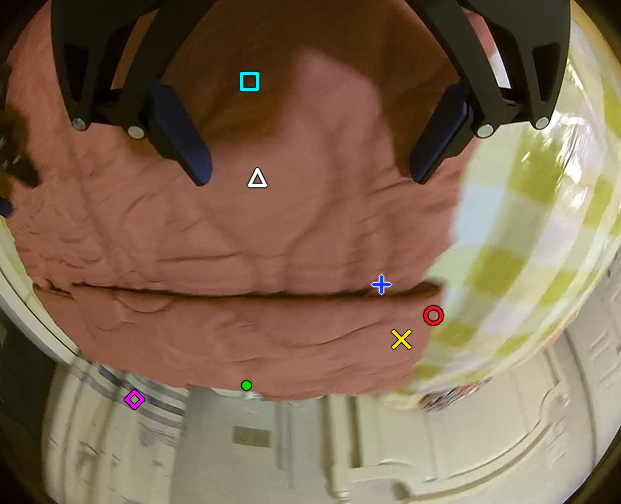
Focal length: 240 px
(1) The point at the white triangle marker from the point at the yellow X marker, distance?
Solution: ~17.0 cm
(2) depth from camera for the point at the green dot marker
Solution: ~20.9 cm
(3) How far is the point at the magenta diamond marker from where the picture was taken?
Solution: ~53.3 cm
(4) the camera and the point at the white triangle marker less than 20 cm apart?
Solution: Yes
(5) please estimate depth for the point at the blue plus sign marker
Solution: ~15.3 cm
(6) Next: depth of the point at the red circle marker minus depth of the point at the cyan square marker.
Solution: ~9.2 cm
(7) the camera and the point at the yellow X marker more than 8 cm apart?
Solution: Yes
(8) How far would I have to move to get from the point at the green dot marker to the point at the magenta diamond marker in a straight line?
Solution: ~74.2 cm
